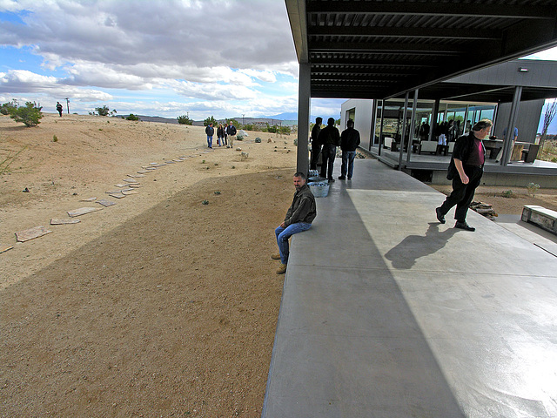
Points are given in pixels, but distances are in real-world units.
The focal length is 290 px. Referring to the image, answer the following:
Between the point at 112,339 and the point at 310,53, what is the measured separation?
642 centimetres

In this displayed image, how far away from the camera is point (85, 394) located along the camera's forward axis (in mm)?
2436

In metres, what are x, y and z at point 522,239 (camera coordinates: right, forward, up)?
(3.38, 4.07, -0.43)

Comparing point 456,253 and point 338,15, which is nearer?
point 456,253

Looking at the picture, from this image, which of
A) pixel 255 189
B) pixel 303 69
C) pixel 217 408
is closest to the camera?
pixel 217 408

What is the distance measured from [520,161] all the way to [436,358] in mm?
14461

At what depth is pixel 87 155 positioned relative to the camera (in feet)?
41.9

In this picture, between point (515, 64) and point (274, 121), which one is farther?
point (274, 121)

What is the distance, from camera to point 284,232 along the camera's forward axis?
161 inches

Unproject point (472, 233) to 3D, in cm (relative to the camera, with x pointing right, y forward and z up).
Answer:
(281, 428, -36)

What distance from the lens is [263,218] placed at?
6773 millimetres

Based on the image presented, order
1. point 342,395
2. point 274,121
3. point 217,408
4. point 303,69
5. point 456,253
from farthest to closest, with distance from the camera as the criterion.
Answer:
point 274,121 > point 303,69 > point 456,253 > point 217,408 > point 342,395

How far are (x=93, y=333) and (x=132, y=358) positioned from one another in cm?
67

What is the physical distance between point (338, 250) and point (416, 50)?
16.2ft

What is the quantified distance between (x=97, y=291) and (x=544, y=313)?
4.86m

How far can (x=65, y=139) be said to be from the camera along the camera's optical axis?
14.0m

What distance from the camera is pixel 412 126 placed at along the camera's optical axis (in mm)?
9695

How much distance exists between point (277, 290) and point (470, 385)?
2.44 meters

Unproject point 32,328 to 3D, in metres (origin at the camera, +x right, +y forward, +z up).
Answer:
(-2.64, 3.17, -1.29)

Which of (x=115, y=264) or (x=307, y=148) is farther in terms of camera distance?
(x=307, y=148)

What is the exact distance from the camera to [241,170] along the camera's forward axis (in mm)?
12336

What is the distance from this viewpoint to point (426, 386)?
5.78 feet

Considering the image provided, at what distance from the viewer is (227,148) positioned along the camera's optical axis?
63.0 ft
